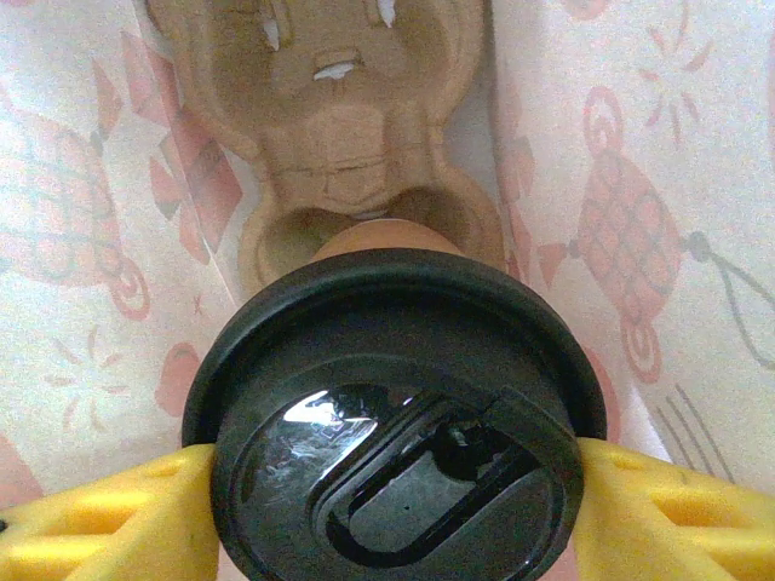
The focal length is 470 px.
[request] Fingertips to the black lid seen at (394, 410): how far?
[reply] 2.4cm
